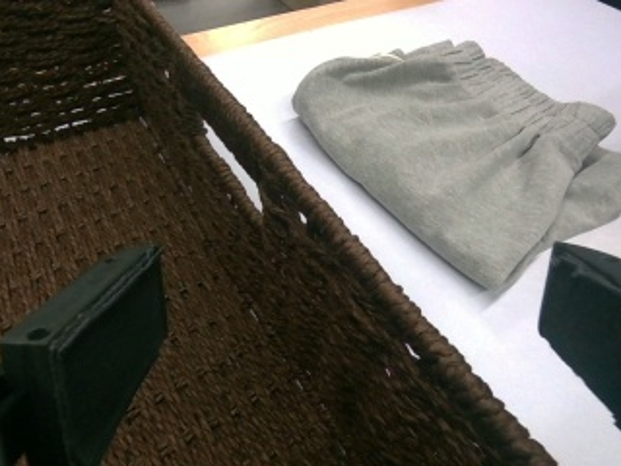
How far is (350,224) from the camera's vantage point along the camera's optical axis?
0.292 m

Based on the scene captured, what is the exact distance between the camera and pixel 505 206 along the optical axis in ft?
0.922

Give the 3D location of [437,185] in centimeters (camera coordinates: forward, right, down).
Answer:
(28.6, 8.7, -3.2)

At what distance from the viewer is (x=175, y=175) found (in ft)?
0.978

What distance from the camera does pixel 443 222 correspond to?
0.271m

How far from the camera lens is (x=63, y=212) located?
279mm

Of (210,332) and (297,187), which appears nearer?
(297,187)

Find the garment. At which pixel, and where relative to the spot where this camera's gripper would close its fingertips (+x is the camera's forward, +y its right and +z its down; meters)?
(455, 146), offset (0.198, 0.097, -0.072)

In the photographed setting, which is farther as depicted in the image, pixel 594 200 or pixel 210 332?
pixel 594 200

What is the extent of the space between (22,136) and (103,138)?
0.055 meters

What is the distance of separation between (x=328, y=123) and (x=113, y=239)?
178mm

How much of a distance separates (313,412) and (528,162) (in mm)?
230

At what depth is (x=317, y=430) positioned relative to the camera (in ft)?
0.659

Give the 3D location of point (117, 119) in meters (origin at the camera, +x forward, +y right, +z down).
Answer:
(0.338, -0.155, -0.091)

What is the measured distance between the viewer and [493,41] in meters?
0.476

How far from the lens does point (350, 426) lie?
0.595 ft

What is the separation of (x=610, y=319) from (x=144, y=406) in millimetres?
199

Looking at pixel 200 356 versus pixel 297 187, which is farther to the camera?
pixel 200 356
